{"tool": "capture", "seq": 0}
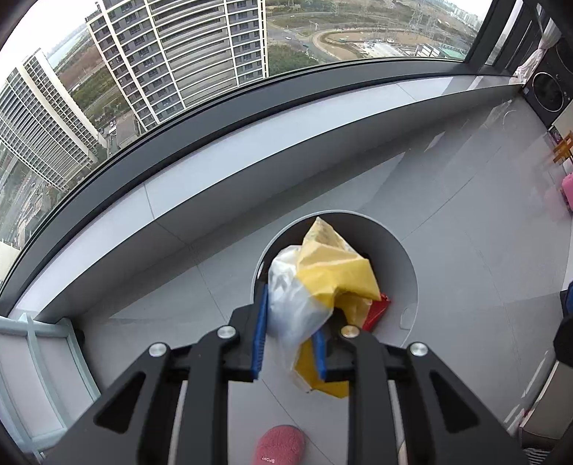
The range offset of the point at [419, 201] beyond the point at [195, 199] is 187 mm.
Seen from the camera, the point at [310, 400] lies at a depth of 444 mm.
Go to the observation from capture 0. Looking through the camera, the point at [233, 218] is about 576 mm away.
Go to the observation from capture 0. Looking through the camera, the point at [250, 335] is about 86 mm away.
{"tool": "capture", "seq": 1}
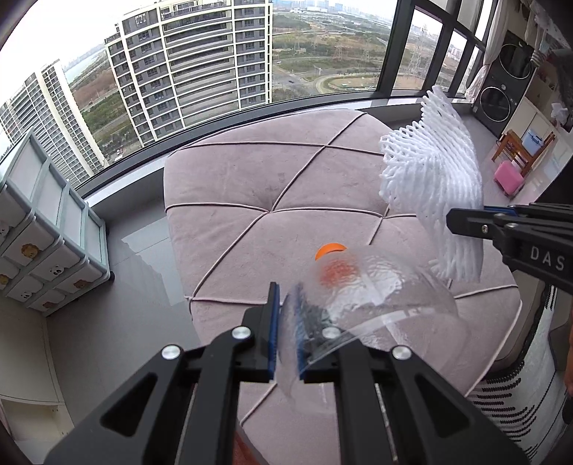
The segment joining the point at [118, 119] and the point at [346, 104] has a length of 1400 mm.
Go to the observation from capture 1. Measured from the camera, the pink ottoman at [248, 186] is 354 mm away.
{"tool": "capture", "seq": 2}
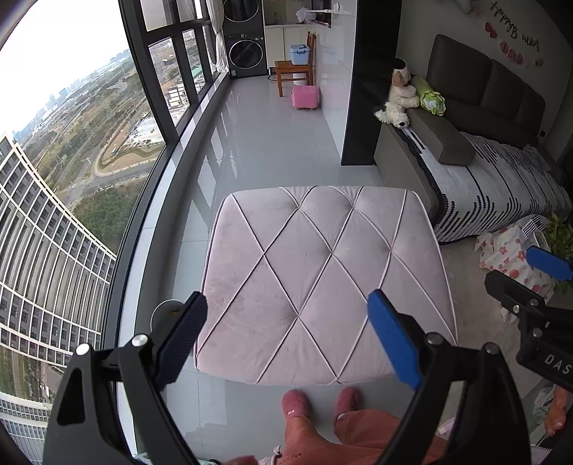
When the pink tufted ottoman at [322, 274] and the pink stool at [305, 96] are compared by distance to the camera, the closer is the pink tufted ottoman.
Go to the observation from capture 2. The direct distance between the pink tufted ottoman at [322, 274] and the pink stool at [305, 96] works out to 2119 mm.
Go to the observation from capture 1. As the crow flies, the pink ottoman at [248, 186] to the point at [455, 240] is 294 mm.
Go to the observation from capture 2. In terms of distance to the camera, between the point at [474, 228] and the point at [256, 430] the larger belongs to the point at [474, 228].
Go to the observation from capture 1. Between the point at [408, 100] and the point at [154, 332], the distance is 2341 mm.
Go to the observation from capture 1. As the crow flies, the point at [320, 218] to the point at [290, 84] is 1291 mm.
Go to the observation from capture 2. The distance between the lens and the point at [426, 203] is 1001 mm.
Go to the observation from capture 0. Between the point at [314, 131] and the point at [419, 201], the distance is 400 mm.
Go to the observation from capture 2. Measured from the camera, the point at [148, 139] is 1378 mm away.
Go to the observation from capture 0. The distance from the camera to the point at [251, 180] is 495 mm.
